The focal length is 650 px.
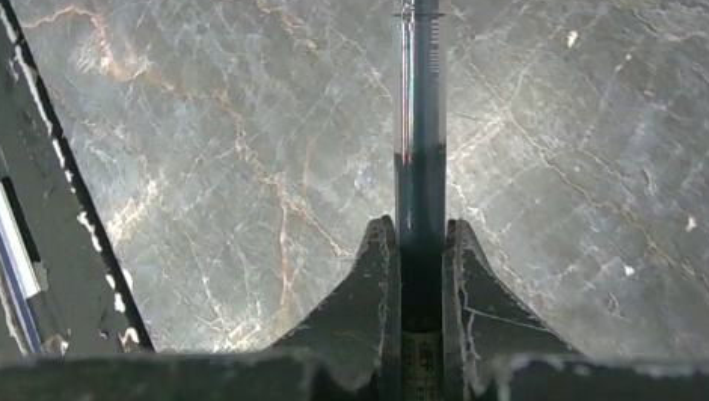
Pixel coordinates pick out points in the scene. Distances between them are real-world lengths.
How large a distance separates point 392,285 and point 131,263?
0.24m

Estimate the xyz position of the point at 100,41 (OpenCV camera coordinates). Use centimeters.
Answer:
(-12.7, -8.1, 34.3)

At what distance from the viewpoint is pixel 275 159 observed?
278 mm

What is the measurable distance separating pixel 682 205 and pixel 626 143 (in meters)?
0.03

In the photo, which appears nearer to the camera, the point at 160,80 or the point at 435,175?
the point at 435,175

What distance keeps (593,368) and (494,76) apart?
205 millimetres

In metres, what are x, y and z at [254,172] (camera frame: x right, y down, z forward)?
(-0.042, -0.012, 0.284)

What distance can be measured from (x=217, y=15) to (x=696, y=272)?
0.23 m

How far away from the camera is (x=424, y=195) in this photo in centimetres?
12.1

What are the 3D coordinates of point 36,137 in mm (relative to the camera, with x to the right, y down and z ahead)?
(-166, -34, 365)

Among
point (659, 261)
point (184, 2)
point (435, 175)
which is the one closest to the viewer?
point (435, 175)

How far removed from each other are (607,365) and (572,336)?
188 millimetres

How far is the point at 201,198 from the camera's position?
0.981ft

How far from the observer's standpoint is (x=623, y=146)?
7.97 inches

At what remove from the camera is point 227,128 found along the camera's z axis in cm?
29.4

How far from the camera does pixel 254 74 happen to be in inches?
11.30

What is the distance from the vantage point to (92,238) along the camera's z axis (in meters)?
0.34

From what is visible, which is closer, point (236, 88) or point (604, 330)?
point (604, 330)

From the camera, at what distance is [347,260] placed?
0.26m

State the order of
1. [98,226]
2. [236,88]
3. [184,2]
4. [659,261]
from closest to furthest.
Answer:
[659,261]
[236,88]
[184,2]
[98,226]

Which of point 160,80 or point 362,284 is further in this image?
point 160,80

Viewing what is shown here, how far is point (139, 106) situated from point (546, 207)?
0.672 ft

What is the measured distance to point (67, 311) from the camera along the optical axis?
0.34 metres
